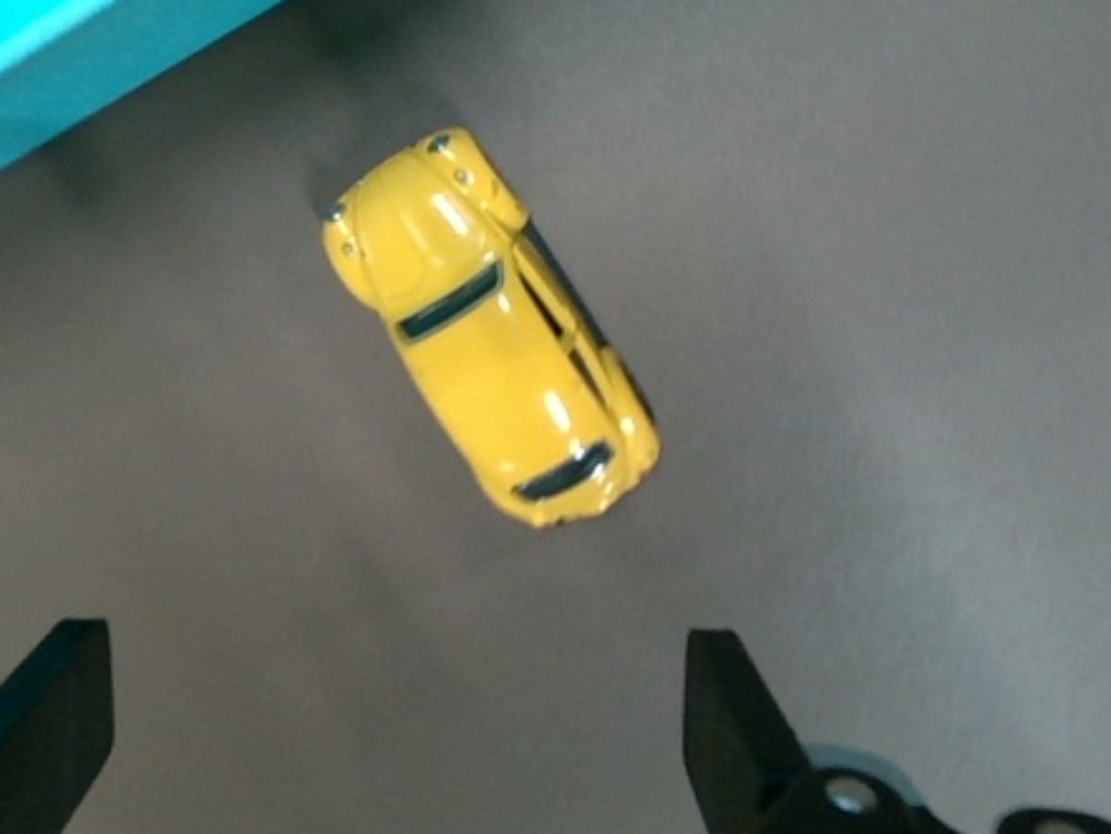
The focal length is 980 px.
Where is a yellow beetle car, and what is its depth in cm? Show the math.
Position in the image: (434, 245)
Endpoints: (379, 164), (611, 506)
Span in the image = √((611 − 379)² + (506 − 164)²) = 413 px
Actual span ≈ 10.2 cm
Depth = focal length × actual span ÷ span in the image = 980 × 10.2 ÷ 413 = 24.2 cm
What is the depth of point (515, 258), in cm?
23.3
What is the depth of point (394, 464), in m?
0.275
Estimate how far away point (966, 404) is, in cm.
25.2
